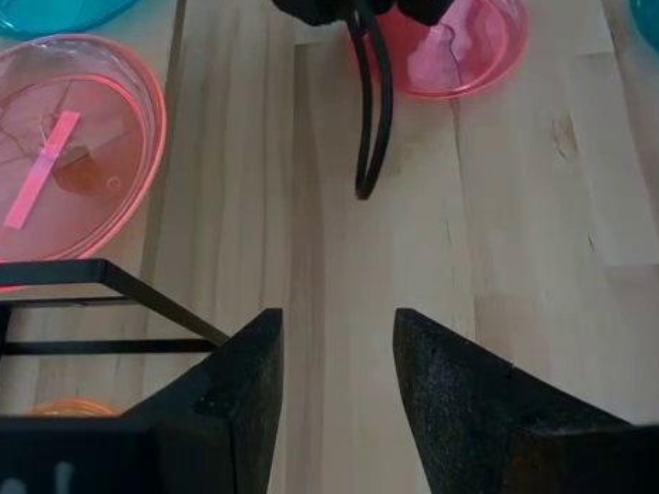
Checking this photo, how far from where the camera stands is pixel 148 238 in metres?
0.229

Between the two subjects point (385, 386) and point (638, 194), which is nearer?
point (385, 386)

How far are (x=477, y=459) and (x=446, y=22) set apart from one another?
446mm

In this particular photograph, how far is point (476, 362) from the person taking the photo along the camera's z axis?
7.8 centimetres

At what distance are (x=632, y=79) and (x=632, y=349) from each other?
8.86 inches

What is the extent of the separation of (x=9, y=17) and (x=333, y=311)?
0.959 ft

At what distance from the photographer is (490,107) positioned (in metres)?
0.399

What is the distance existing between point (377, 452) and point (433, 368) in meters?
0.259

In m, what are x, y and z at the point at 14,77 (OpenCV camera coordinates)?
(-0.188, -0.101, 0.264)

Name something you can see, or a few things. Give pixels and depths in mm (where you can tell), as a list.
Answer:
- shelf [16, 282]: 188 mm
- orange plate [74, 410]

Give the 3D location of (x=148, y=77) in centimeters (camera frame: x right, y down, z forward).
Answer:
(-9.8, -9.2, 24.6)

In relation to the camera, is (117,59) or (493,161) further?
(493,161)

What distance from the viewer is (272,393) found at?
8.5cm

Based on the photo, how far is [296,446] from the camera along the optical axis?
320 millimetres

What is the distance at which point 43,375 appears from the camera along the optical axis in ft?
1.177

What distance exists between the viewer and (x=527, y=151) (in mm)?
381

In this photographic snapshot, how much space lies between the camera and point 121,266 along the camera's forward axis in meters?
0.220

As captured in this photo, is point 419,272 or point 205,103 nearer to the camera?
point 419,272
